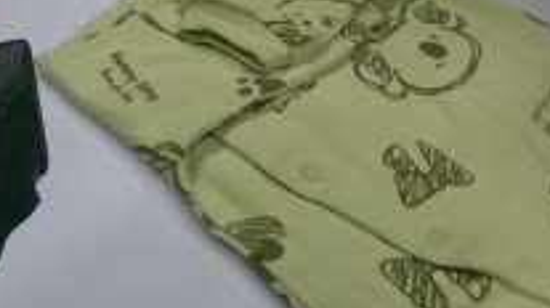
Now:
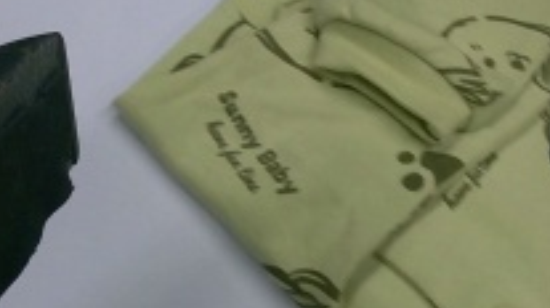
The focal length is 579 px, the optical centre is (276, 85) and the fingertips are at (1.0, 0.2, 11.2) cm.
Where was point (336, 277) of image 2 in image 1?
[181, 141]
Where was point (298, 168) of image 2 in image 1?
[162, 87]
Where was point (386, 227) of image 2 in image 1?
[221, 115]
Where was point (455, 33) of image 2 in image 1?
[284, 6]
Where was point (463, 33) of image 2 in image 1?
[290, 6]
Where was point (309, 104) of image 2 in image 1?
[175, 54]
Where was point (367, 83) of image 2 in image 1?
[216, 37]
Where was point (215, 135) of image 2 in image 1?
[107, 77]
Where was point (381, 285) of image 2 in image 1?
[220, 158]
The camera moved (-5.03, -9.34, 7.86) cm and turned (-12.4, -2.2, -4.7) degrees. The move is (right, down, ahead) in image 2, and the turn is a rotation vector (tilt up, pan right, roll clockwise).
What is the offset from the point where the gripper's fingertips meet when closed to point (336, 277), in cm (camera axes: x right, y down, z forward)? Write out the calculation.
Same point in image 1: (181, 141)
Lens distortion: small
Corrected for the turn = (181, 141) rotated by (12.4, 2.2, 4.7) degrees = (204, 8)
Disparity in y = 8 − 277 = -269 px
Pixels from centre = 8 − 85 = -77 px
Depth = (focal length × move down − pixels from centre × move ahead) ÷ disparity = (579 × (-9.34) − (-77) × 7.86) ÷ (-269) = (-5407.86 − (-605.22)) ÷ (-269) = -4802.64 ÷ (-269) = 17.9 cm
Right of the camera = (x − centre x) × depth ÷ focal length = (336 − 276) × 17.9 ÷ 579 = 1.9 cm
Down from the camera = (y − centre y) × depth ÷ focal length = (277 − 85) × 17.9 ÷ 579 = 5.9 cm
From the fingertips = (right, down, depth) − fingertips = (1.9, 5.9, 17.9) − (1.0, 0.2, 11.2) = (0.9, 5.7, 6.7) cm
Between the fingers? no
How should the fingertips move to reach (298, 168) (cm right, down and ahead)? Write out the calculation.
Same point in image 1: (162, 87)
Lens distortion: small
Corrected for the turn = (162, 87) rotated by (12.4, 2.2, 4.7) degrees = (188, -48)
Disparity in y = -48 − 168 = -216 px
Pixels from centre = -48 − 85 = -133 px
Depth = (focal length × move down − pixels from centre × move ahead) ÷ disparity = (579 × (-9.34) − (-133) × 7.86) ÷ (-216) = (-5407.86 − (-1045.38)) ÷ (-216) = -4362.48 ÷ (-216) = 20.2 cm
Right of the camera = (x − centre x) × depth ÷ focal length = (298 − 276) × 20.2 ÷ 579 = 0.8 cm
Down from the camera = (y − centre y) × depth ÷ focal length = (168 − 85) × 20.2 ÷ 579 = 2.9 cm
From the fingertips = (right, down, depth) − fingertips = (0.8, 2.9, 20.2) − (1.0, 0.2, 11.2) = (-0.2, 2.7, 9.0) cm
Between the fingers? no
